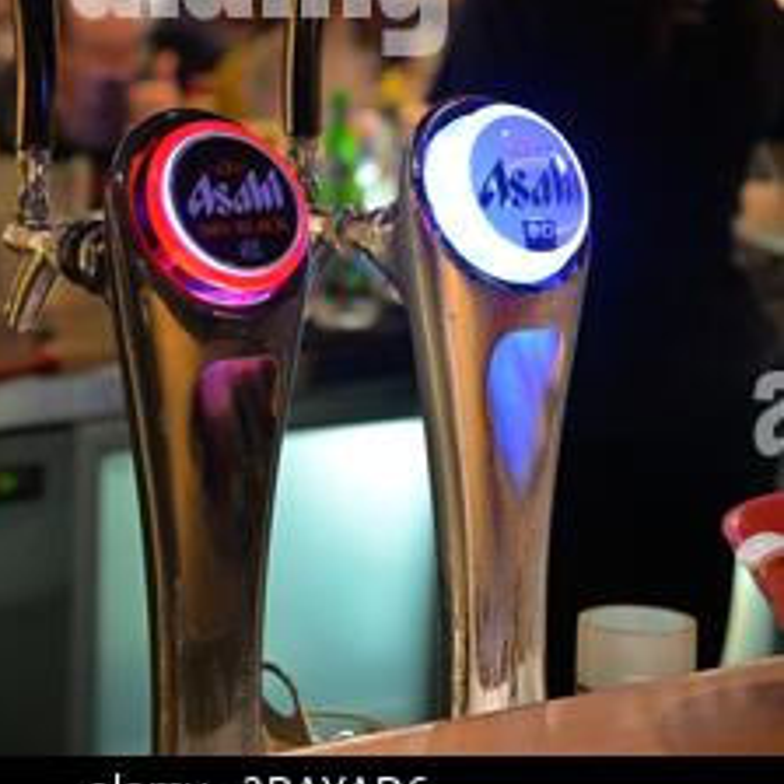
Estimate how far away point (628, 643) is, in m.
1.559
